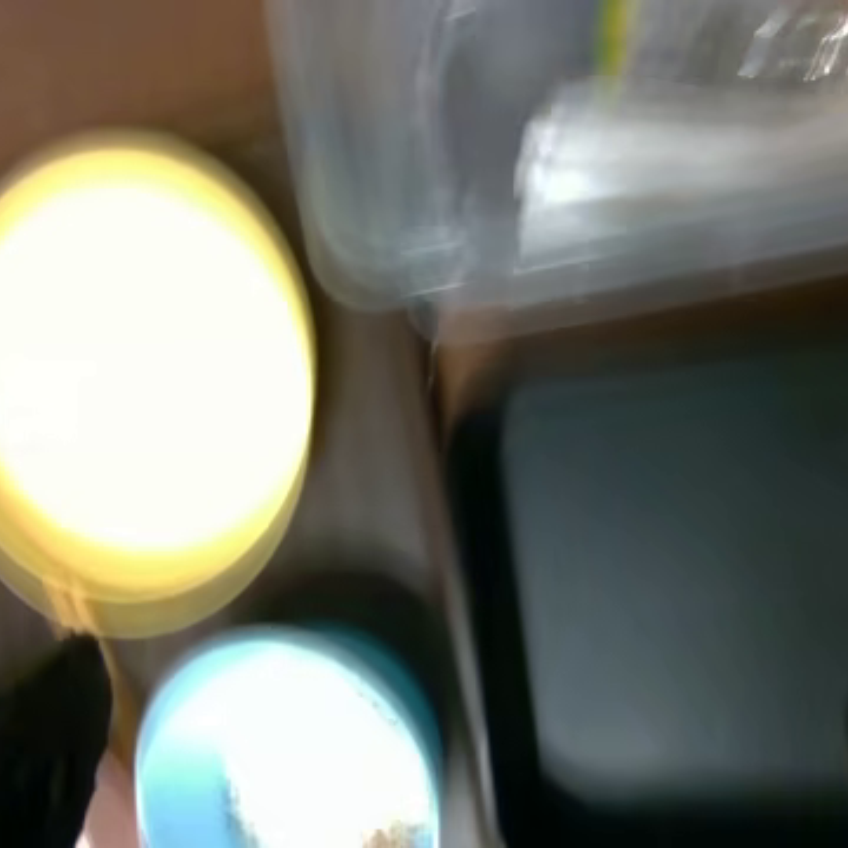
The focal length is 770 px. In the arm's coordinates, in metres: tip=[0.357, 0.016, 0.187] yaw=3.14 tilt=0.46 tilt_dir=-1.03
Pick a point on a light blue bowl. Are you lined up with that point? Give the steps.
Light blue bowl: at (290, 733)
Where the gripper would land: (602, 495)
Error right in the image: about -0.127 m
Error up in the image: about -0.103 m
Image right, in the arm's axes = (cos(yaw), sin(yaw)) = (cos(3.14), sin(3.14)) = (-1.000, 0.002)
Image up, in the arm's axes = (-sin(yaw), cos(yaw)) = (-0.002, -1.000)
Move = error right * image right + error up * image up = -0.127 * (-1.000, 0.002) + (-0.103) * (-0.002, -1.000) = (0.127, 0.103) m
Goal = tip + move = (0.357, 0.016) + (0.127, 0.103) = (0.484, 0.119) m
Distance to move = sqrt(0.127^2 + 0.103^2) = 0.164 m
Lined up (within 0.02 m)? 0.164 >= 0.02, so no
